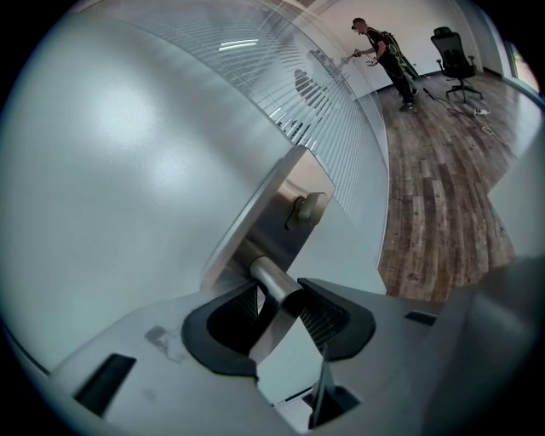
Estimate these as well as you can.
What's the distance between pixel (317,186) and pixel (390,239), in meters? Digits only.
1.079

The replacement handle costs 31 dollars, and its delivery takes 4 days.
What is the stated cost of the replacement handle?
The replacement handle costs 31 dollars.

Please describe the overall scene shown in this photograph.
A wide-angle view shows a gripper with dark fingertips at a metal handle fitted to a plate on a pale door or panel. In the background, a person in dark clothing and a cap stands on a wood-plank floor near a wheeled chair. Cables lie on the floor nearby.

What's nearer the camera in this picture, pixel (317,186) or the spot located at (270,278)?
spot located at (270,278)

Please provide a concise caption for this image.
Gripper at a metal door handle

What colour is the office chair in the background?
Black

